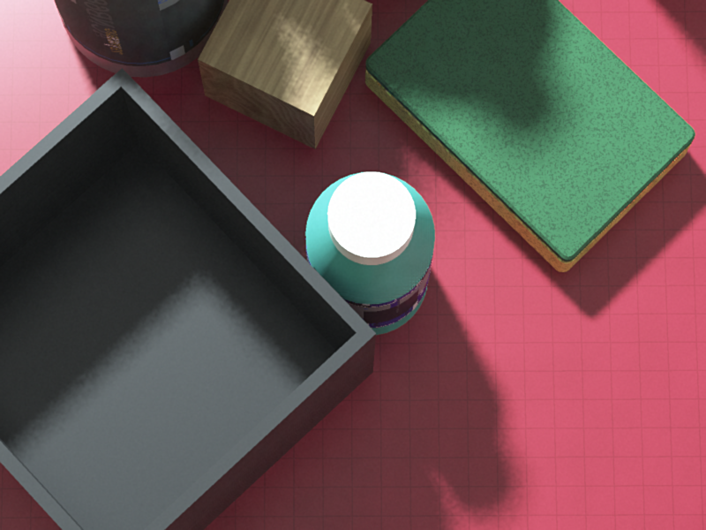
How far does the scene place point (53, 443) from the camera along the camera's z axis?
0.916 m

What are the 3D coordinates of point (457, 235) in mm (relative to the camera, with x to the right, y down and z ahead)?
(40, -11, 937)

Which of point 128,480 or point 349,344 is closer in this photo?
point 349,344

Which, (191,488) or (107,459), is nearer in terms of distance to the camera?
(191,488)

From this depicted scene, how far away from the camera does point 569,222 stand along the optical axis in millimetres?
912

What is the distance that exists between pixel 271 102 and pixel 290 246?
3.11 inches

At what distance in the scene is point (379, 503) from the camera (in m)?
0.915

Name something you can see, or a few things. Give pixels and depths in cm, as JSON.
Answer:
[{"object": "bottle", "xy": [373, 246], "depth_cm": 82.9}, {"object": "block", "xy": [286, 61], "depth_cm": 90.1}]

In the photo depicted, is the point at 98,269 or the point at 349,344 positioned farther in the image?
the point at 98,269

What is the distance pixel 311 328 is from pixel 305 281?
7.5 centimetres

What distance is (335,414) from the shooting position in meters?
0.922

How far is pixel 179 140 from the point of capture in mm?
860

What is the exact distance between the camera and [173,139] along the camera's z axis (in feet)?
2.823

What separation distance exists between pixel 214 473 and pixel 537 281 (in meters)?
0.167

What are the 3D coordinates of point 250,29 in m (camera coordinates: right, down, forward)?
(-0.038, -0.088, 0.903)

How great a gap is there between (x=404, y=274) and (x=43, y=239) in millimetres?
159

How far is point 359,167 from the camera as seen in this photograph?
0.942 m

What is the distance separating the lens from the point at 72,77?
37.38 inches
